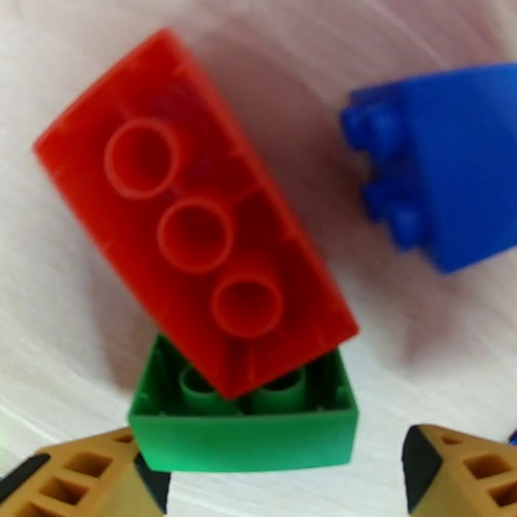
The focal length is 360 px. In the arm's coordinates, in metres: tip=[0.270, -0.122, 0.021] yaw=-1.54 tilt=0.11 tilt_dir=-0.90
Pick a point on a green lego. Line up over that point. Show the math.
Green lego: pixel (294, 424)
Going straight down, the gripper lands at: (287, 404)
Offset right in the picture: about -0.002 m
Offset up in the picture: about 0.027 m, after correcting for the viewing angle (in raw pixels, the point is below the landing spot)
Picture right, in the arm's axes = (cos(yaw), sin(yaw)) = (cos(-1.54), sin(-1.54)) = (0.031, -1.000)
Picture up, in the arm's axes = (-sin(yaw), cos(yaw)) = (1.000, 0.031)
Move = offset right * picture right + offset up * picture up = -0.002 * (0.031, -1.000) + 0.027 * (1.000, 0.031) = (0.027, 0.003) m
Target = tip + move = (0.270, -0.122) + (0.027, 0.003) = (0.297, -0.119) m
Length of the move = sqrt(0.027^2 + 0.003^2) = 0.027 m
Lined up to begin with (within 0.02 m)? 0.027 >= 0.02, so no
